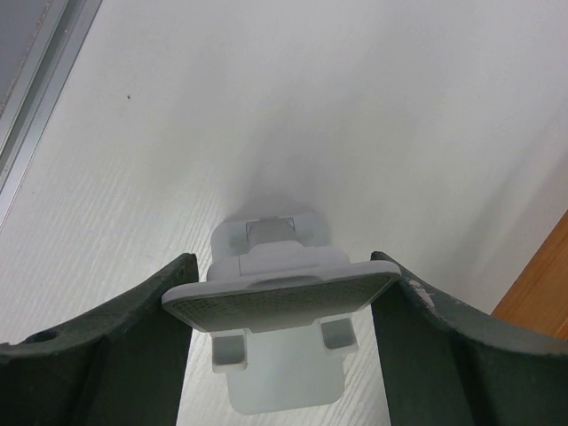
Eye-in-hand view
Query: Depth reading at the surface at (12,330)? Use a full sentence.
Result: Seen from the camera, the surface at (12,330) lies at a depth of 0.221 m.
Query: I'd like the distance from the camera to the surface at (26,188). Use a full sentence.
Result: Seen from the camera, the surface at (26,188) lies at a depth of 0.218 m.
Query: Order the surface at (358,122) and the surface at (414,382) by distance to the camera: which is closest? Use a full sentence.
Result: In the depth comparison of the surface at (358,122) and the surface at (414,382), the closer one is the surface at (414,382).
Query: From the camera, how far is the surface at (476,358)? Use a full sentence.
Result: Along the camera's viewing axis, the surface at (476,358) is 0.063 m out.
